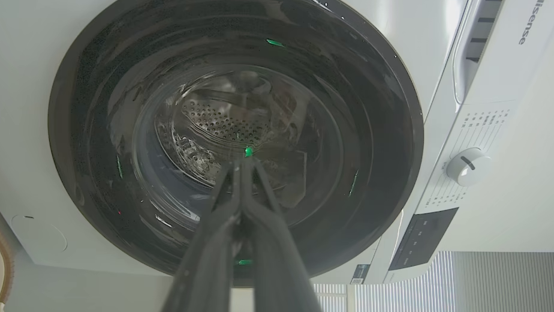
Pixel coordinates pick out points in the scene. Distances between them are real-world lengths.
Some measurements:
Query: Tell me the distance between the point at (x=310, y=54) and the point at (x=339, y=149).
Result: Approx. 5.8 inches
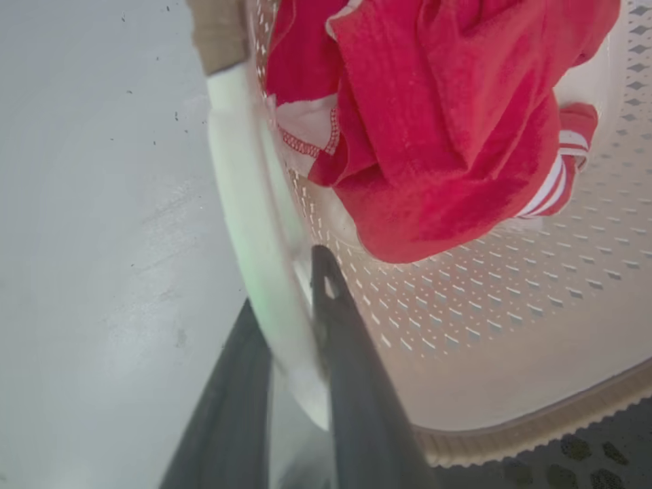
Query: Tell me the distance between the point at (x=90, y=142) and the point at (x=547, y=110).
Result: Approx. 11.6 inches
